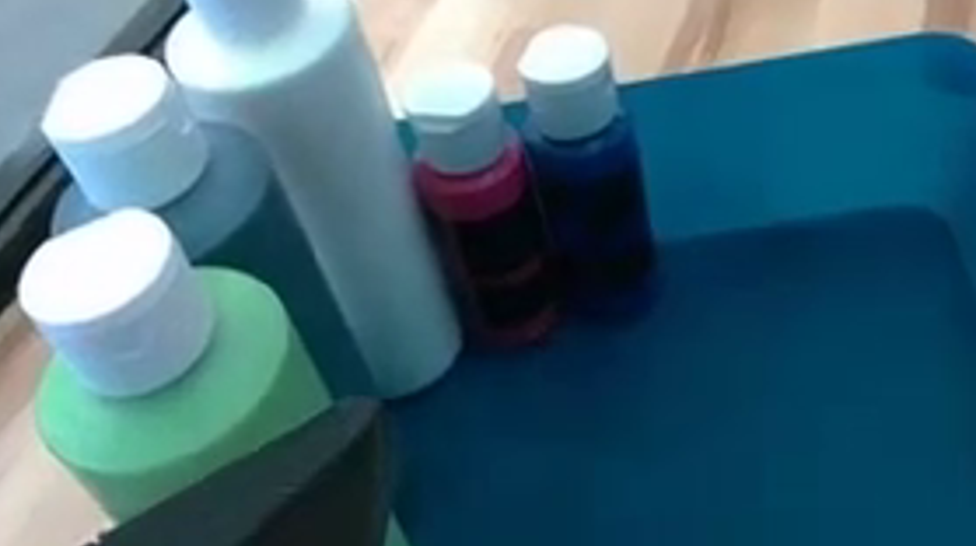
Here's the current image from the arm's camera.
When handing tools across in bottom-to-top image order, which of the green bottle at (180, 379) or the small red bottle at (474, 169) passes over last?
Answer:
the small red bottle
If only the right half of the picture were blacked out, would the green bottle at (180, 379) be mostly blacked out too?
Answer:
no
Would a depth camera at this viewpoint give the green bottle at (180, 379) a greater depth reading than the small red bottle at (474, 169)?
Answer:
no
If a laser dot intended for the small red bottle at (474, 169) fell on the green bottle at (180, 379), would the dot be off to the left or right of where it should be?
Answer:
left
